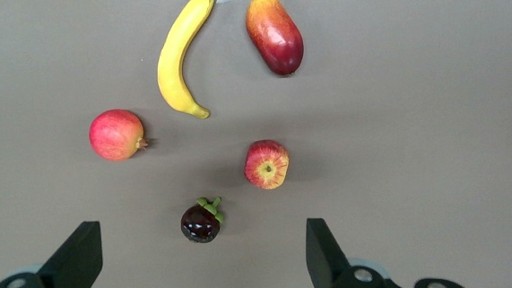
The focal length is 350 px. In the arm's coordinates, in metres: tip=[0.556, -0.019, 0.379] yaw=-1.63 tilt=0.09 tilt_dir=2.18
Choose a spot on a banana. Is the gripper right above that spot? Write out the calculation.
Banana: at (174, 90)
Going straight down, the gripper lands at: (239, 100)
Gap right in the image ≈ -0.093 m
Gap up in the image ≈ 0.022 m
Image right, in the arm's axes = (cos(yaw), sin(yaw)) = (cos(-1.63), sin(-1.63)) = (-0.059, -0.998)
Image up, in the arm's axes = (-sin(yaw), cos(yaw)) = (0.998, -0.059)
Move = gap right × image right + gap up × image up = -0.093 × (-0.059, -0.998) + 0.022 × (0.998, -0.059) = (0.027, 0.092) m
Target = tip + move = (0.556, -0.019) + (0.027, 0.092) = (0.583, 0.073) m
Length of the move = √(0.027² + 0.092²) = 0.096 m
Lined up (within 0.02 m)? 0.096 ≥ 0.02, so no
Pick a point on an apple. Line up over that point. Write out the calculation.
Apple: at (267, 157)
Going straight down, the gripper lands at: (239, 100)
Gap right in the image ≈ 0.041 m
Gap up in the image ≈ -0.073 m
Image right, in the arm's axes = (cos(yaw), sin(yaw)) = (cos(-1.63), sin(-1.63)) = (-0.059, -0.998)
Image up, in the arm's axes = (-sin(yaw), cos(yaw)) = (0.998, -0.059)
Move = gap right × image right + gap up × image up = 0.041 × (-0.059, -0.998) + (-0.073) × (0.998, -0.059) = (-0.075, -0.037) m
Target = tip + move = (0.556, -0.019) + (-0.075, -0.037) = (0.481, -0.056) m
Length of the move = √((-0.075)² + (-0.037)²) = 0.084 m
Lined up already (within 0.02 m)? 0.084 ≥ 0.02, so no
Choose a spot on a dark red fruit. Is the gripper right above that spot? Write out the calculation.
Dark red fruit: at (202, 222)
Going straight down, the gripper lands at: (239, 100)
Gap right in the image ≈ -0.057 m
Gap up in the image ≈ -0.178 m
Image right, in the arm's axes = (cos(yaw), sin(yaw)) = (cos(-1.63), sin(-1.63)) = (-0.059, -0.998)
Image up, in the arm's axes = (-sin(yaw), cos(yaw)) = (0.998, -0.059)
Move = gap right × image right + gap up × image up = -0.057 × (-0.059, -0.998) + (-0.178) × (0.998, -0.059) = (-0.174, 0.067) m
Target = tip + move = (0.556, -0.019) + (-0.174, 0.067) = (0.382, 0.048) m
Length of the move = √((-0.174)² + 0.067²) = 0.186 m
Lined up (within 0.02 m)? 0.186 ≥ 0.02, so no
